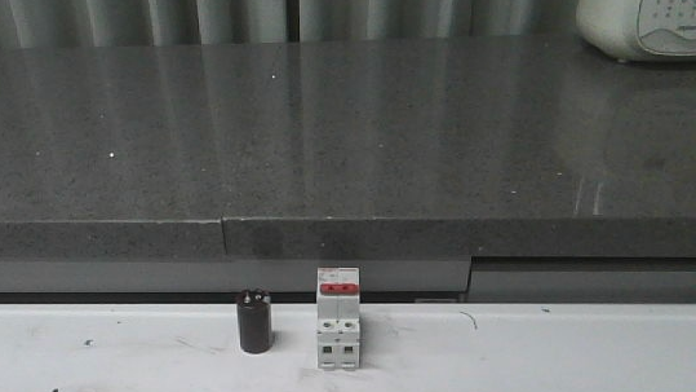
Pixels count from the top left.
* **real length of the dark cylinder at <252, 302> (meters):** 0.06
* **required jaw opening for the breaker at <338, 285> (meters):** 0.03
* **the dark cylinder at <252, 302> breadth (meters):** 0.03
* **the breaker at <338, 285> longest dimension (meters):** 0.08
